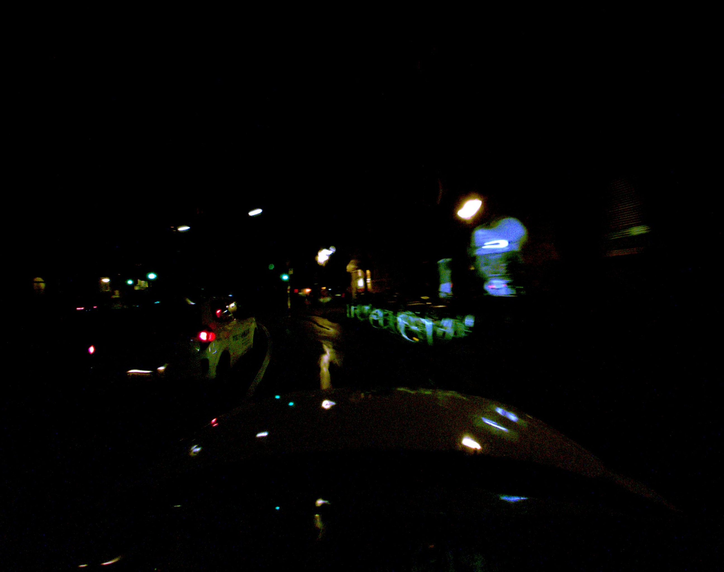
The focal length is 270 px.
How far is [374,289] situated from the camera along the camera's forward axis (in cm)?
1926

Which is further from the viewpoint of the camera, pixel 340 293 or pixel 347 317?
pixel 340 293

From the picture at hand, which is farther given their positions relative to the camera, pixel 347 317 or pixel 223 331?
pixel 347 317

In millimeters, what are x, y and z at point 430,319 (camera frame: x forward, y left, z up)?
(6397, -1501, -814)

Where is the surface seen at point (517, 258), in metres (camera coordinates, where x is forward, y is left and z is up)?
(9.73, -5.39, 0.92)

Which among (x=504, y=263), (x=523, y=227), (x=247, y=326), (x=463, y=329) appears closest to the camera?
(x=247, y=326)

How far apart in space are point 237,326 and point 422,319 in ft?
13.0

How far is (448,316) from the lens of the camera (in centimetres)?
605

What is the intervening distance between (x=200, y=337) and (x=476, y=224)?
10936mm

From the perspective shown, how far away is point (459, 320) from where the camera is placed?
20.7ft

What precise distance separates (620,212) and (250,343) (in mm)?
9400

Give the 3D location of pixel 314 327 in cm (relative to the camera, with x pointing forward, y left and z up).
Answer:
(1042, 203, -162)

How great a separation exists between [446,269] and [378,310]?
632 cm

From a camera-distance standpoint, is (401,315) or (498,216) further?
(498,216)

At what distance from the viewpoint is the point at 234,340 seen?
4795 mm

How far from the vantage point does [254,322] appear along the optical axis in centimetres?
623

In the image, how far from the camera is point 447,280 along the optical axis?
45.1ft

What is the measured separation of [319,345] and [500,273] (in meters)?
7.45

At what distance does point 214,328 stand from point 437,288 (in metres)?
11.7

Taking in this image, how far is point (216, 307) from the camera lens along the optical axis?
4660mm

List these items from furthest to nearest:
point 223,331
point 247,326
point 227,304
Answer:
point 247,326, point 227,304, point 223,331

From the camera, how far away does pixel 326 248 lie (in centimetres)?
6003

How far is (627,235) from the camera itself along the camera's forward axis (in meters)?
6.67
